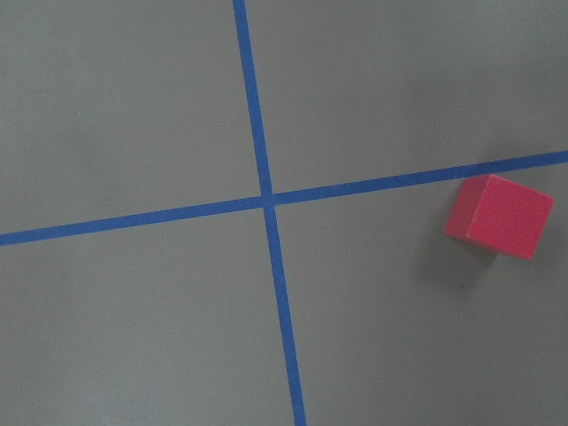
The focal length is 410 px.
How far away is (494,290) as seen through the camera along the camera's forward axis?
34.9 cm

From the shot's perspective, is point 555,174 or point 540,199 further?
point 555,174

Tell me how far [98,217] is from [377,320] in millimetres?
257

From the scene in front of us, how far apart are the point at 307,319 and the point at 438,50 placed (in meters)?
0.253

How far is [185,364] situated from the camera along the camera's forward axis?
360 millimetres

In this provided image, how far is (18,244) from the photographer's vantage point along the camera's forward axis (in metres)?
0.362

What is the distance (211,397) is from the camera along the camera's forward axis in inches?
14.17

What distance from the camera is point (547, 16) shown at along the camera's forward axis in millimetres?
341

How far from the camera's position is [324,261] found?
1.160 ft

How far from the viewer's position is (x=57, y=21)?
1.167ft

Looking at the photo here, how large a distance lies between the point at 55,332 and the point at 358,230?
0.280m

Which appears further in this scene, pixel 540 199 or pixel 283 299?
pixel 283 299

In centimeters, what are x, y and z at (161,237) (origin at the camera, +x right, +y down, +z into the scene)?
(-10.6, 2.0, 35.7)

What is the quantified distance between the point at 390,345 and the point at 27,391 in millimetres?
324

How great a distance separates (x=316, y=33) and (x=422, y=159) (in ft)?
0.456

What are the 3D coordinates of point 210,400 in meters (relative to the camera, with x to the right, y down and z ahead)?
(-0.064, 0.163, 0.360)

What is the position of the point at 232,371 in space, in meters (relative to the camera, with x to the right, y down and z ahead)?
(-0.045, 0.136, 0.359)

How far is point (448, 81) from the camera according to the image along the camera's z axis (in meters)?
0.346

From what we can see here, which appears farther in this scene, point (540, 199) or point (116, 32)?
point (116, 32)

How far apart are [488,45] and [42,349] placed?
0.466m

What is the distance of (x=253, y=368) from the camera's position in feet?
1.174
